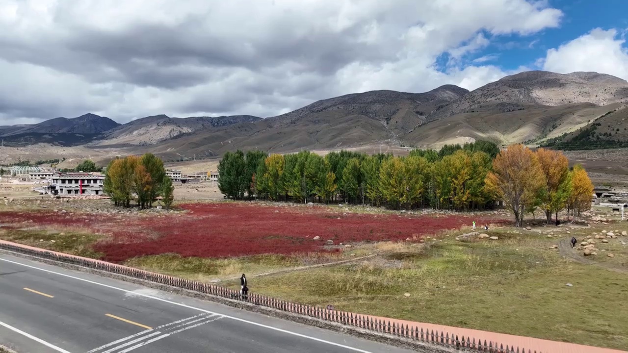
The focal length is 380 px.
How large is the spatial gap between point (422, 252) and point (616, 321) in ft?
73.6

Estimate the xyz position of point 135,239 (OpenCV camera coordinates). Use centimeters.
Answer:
(-2519, 890, 5372)

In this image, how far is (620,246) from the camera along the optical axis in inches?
1734

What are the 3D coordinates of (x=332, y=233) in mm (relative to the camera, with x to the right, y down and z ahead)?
(2934, 8803, 59094)

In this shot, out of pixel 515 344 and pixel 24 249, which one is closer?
pixel 515 344

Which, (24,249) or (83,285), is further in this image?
(24,249)

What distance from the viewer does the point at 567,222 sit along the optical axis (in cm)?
6681

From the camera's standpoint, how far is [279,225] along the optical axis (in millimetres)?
68250

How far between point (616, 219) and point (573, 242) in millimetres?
33851

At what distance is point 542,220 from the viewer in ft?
235

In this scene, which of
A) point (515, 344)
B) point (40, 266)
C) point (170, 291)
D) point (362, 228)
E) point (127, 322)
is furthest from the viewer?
point (362, 228)

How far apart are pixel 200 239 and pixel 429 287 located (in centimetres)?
3412

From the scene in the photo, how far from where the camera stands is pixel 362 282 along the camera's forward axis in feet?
104

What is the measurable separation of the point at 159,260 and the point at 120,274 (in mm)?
9395

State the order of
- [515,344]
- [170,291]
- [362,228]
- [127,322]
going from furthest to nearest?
1. [362,228]
2. [170,291]
3. [127,322]
4. [515,344]

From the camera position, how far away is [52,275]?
3359 centimetres

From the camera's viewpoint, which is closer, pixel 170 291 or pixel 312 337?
pixel 312 337

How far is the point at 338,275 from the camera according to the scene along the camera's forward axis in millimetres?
33906

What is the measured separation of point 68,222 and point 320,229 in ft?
151

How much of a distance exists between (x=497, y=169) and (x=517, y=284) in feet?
136

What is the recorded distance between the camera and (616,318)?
73.6ft

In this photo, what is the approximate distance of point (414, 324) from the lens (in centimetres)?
2153

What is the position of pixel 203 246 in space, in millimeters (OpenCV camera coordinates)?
(-14016, 8919, 48188)
